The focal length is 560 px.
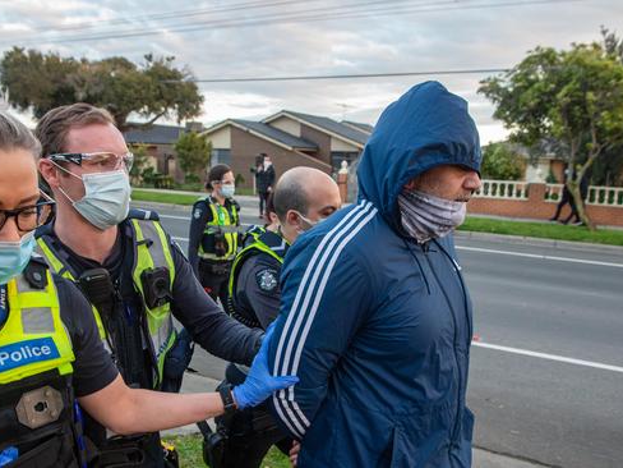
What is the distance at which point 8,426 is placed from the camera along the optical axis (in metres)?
1.36

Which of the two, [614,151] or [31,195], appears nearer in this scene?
[31,195]

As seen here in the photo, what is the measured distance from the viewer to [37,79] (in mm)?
31633

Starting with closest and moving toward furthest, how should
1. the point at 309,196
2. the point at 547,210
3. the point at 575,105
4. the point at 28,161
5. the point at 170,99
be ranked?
the point at 28,161, the point at 309,196, the point at 575,105, the point at 547,210, the point at 170,99

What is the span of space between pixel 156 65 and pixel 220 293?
3112cm

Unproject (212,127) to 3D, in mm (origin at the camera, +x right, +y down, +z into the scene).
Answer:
(-6448, -6938, 36237)

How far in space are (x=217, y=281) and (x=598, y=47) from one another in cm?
1320

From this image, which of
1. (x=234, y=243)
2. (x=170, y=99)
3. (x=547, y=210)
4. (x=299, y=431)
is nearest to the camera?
(x=299, y=431)

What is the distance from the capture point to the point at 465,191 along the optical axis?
6.04 feet

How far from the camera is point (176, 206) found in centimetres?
1947

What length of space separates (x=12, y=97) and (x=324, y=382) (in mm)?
35477

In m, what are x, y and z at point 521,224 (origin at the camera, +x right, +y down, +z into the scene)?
(5.83, -0.27, 15.78)

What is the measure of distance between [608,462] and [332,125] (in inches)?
1465

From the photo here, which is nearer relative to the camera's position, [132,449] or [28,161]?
[28,161]

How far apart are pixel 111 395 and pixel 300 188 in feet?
4.85

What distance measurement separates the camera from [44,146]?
2.12 m

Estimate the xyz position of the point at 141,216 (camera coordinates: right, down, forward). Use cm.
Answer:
(-68, -7, 222)

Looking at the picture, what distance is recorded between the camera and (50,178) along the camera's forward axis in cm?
212

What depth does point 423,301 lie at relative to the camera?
174cm

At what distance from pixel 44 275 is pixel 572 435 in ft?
13.0

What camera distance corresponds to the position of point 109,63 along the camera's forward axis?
32.8 meters

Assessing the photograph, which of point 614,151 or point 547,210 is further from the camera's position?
point 614,151

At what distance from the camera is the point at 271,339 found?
183 cm
